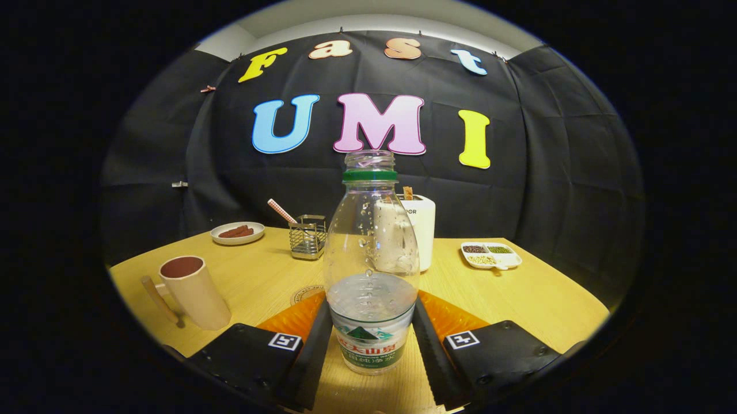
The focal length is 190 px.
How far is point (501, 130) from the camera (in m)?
0.606
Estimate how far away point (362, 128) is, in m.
0.629
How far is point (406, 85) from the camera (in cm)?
59.2
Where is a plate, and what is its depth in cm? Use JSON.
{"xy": [508, 260], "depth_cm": 36.7}
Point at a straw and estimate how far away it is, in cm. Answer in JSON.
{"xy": [272, 203], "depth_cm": 38.3}
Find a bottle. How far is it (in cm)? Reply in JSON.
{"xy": [372, 257], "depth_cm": 9.7}
